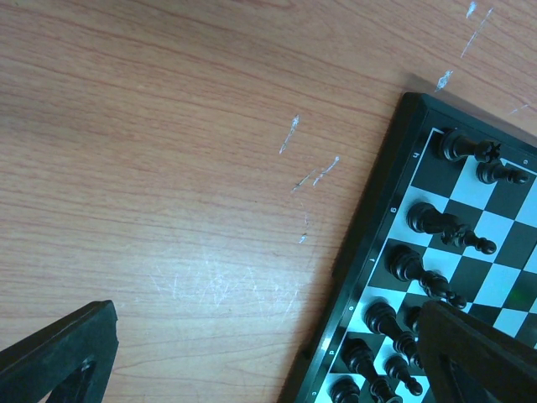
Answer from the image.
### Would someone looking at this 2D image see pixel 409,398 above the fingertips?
no

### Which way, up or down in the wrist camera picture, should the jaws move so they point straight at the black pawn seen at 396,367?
down

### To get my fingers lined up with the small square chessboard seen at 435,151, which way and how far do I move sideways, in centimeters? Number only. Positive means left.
-9.1

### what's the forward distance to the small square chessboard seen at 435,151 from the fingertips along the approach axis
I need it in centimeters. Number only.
10.1

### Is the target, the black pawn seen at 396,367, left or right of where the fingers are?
right

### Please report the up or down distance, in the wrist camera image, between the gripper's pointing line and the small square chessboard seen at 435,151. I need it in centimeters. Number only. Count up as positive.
+2.2

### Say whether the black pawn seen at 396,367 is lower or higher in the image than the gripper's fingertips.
lower

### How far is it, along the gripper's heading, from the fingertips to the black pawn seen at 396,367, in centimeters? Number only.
7.8

